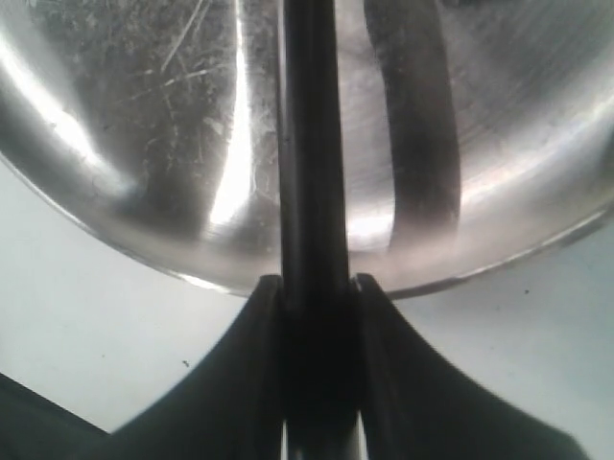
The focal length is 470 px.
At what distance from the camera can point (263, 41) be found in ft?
0.454

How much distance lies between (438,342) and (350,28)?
0.330 ft

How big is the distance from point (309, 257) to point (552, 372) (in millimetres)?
93

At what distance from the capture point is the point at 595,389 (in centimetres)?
14.0

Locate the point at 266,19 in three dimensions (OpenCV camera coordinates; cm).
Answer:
(-1.1, -5.4, 13.6)

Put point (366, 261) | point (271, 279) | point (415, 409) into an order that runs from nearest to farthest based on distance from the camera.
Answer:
point (415, 409) → point (271, 279) → point (366, 261)

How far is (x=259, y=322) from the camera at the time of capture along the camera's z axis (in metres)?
0.093

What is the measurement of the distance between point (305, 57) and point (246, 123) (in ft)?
0.160

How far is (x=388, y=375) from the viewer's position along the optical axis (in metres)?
0.074

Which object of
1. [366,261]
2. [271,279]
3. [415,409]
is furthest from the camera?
[366,261]

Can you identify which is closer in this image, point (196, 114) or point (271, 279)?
point (271, 279)

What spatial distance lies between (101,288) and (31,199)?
1.95 inches

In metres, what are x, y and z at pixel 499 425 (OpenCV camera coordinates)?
(0.025, 0.028, 0.062)

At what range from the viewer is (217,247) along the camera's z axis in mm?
170

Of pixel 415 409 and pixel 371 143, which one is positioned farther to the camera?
pixel 371 143

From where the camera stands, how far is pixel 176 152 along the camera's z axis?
163mm

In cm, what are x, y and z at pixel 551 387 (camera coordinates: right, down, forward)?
(7.4, 5.4, 14.5)

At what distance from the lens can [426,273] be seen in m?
0.140

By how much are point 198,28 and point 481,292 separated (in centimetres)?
11.7

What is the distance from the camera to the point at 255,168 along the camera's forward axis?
15.4 cm

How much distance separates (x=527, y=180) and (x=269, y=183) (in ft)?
0.248

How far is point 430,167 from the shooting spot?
0.133 metres
